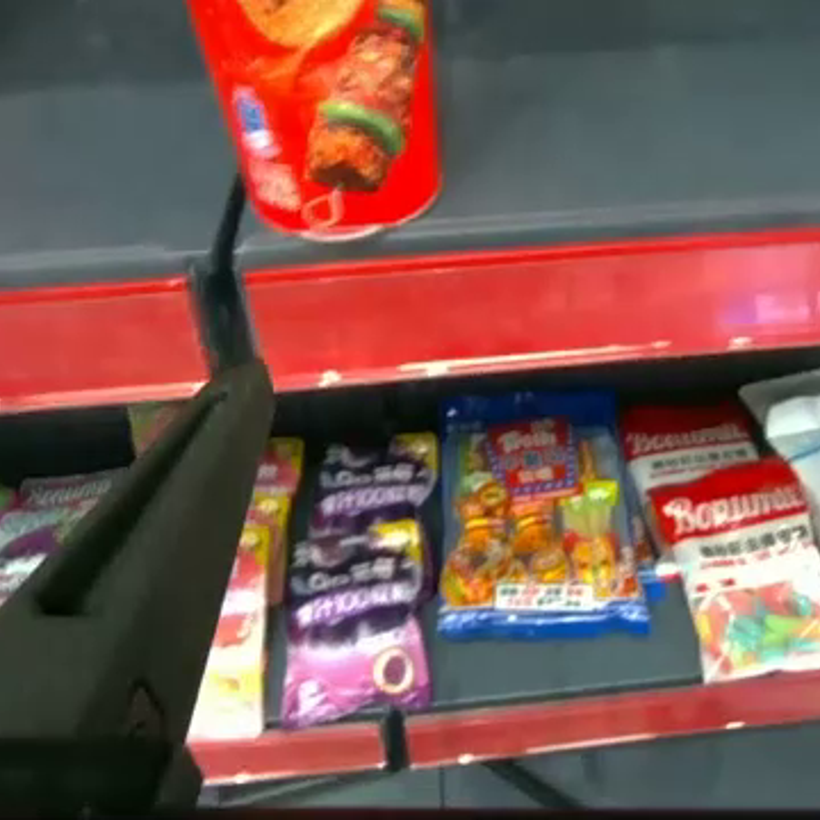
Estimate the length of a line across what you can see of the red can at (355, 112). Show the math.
Actual span ≈ 6.0 cm
Opposite edges: (228, 122), (433, 107)
Span in pixels = √((433 - 228)² + (122 - 107)²) = 206 px
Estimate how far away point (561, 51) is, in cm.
32.5
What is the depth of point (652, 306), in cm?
24.1
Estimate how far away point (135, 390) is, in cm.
24.5
